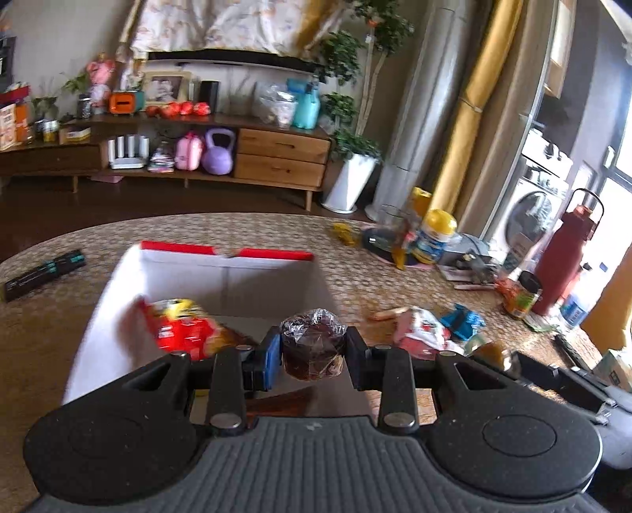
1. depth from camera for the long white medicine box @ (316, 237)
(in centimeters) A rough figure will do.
not in frame
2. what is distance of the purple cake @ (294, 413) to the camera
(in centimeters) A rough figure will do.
purple cake not found
3. Is a dark wrapped cake visible? True or false?
true
